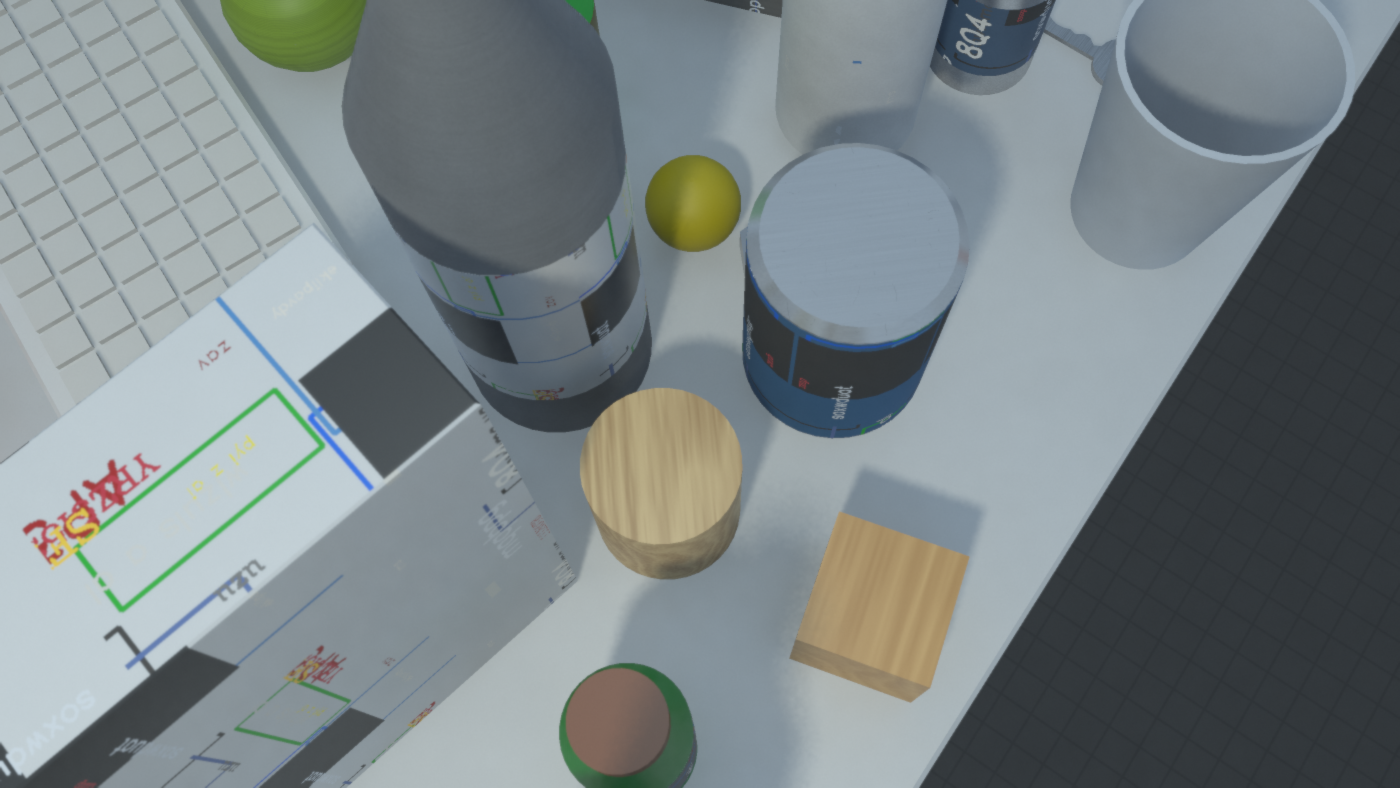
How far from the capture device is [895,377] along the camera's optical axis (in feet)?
1.476

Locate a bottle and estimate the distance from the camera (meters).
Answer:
(628, 730), 0.366 meters

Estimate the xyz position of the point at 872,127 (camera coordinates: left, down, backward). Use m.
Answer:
(-0.070, -0.108, -0.515)

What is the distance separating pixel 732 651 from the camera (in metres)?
0.482

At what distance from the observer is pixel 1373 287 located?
5.025 ft

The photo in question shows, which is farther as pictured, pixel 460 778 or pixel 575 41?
pixel 460 778

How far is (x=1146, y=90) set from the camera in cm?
51.0

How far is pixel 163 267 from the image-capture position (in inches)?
20.68

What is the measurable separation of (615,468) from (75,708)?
205 millimetres

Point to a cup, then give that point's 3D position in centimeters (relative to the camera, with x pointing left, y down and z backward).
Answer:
(1212, 102), at (-20.5, -11.7, -50.7)

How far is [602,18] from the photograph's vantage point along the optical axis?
579mm

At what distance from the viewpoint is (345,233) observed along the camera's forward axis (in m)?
0.545

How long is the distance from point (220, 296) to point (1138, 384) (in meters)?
0.362

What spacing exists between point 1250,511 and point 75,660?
4.576 feet

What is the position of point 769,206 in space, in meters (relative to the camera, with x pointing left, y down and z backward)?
(-0.023, -0.062, -0.422)

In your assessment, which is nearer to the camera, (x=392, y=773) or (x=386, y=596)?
(x=386, y=596)

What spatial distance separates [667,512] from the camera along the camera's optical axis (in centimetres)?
43.8

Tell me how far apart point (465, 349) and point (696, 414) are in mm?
85
